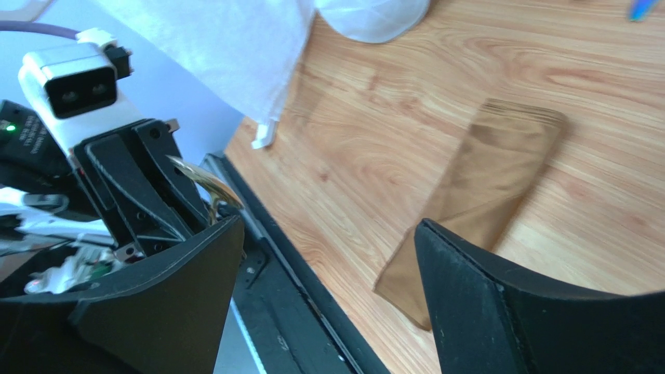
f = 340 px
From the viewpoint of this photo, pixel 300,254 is 526 millimetres away.
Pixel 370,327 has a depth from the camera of 401 millimetres.
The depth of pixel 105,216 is 251 millimetres.
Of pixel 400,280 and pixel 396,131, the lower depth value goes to pixel 400,280.
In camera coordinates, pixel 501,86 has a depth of 382 millimetres.
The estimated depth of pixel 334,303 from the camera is 456 millimetres.
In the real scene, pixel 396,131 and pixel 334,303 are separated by 252 millimetres, point to point.
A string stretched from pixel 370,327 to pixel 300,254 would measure 168 millimetres.
